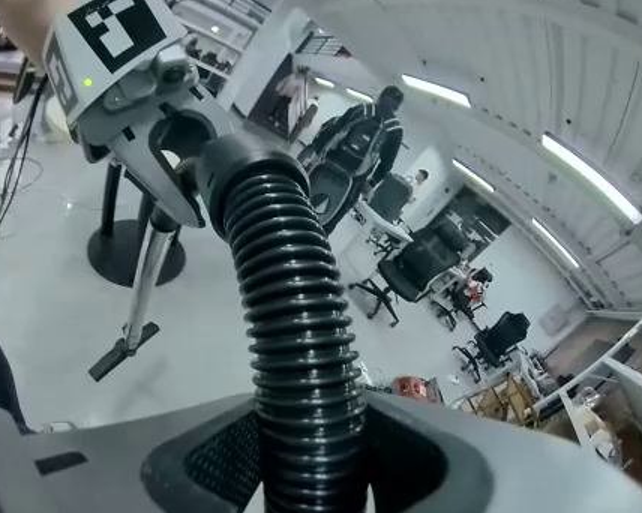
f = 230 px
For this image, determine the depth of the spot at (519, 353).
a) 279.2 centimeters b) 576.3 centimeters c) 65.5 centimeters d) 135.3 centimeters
a)
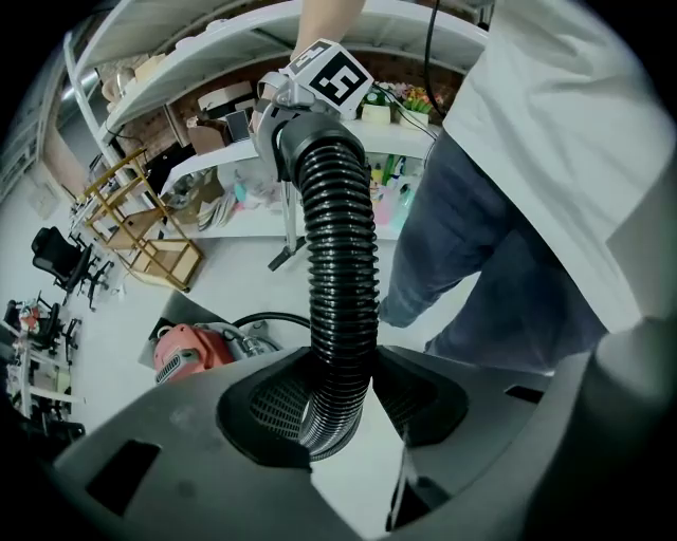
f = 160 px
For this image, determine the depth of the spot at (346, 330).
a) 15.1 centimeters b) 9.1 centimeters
b)
